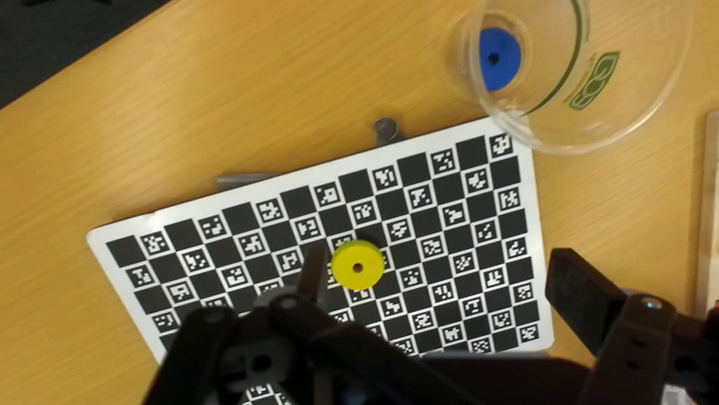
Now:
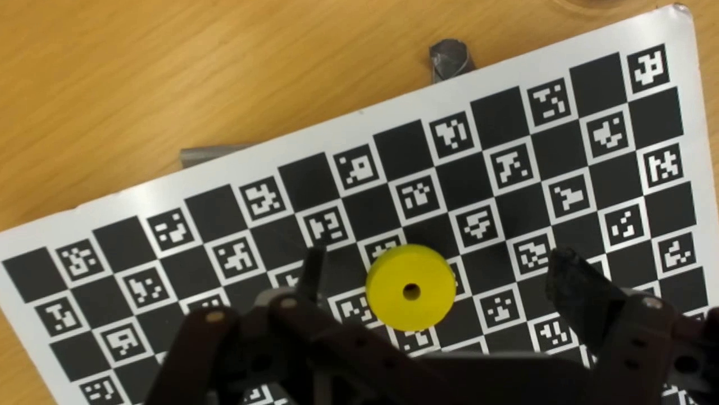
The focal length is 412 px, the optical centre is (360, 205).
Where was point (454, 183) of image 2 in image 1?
[386, 205]
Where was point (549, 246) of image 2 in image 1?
[441, 242]
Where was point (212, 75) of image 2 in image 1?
[239, 132]
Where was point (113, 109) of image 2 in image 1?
[174, 150]
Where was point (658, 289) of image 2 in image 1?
[505, 268]
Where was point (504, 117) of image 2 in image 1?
[416, 169]
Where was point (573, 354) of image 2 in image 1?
[453, 305]
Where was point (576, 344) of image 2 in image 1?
[455, 299]
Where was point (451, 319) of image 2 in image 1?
[381, 282]
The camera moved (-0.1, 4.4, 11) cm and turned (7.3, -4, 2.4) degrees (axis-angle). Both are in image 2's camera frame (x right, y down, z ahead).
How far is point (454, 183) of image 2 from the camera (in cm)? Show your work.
In image 1: (386, 205)
Lens distortion: small
With the camera's turn undone = (386, 205) rotated by (-7.3, 4, -2.4) degrees = (416, 256)
Disparity in y = 256 − 183 = 73 px
Pixels from centre = 256 − 205 = 51 px
Depth = (focal length × move down − pixels from centre × move ahead) ÷ disparity = (412 × 4.4 − 51 × 11) ÷ 73 = (1812.8 − 561) ÷ 73 = 1251.8 ÷ 73 = 17.1 cm
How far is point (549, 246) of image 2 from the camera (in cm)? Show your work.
In image 1: (441, 242)
Lens distortion: small
With the camera's turn undone = (441, 242) rotated by (-7.3, 4, -2.4) degrees = (476, 293)
Disparity in x = 476 − 549 = -73 px
Pixels from centre = 476 − 360 = 116 px
Depth = (focal length × move right − pixels from centre × move ahead) ÷ disparity = (412 × (-0.1) − 116 × 11) ÷ (-73) = (-41.2 − 1276) ÷ (-73) = -1317.2 ÷ (-73) = 18.0 cm
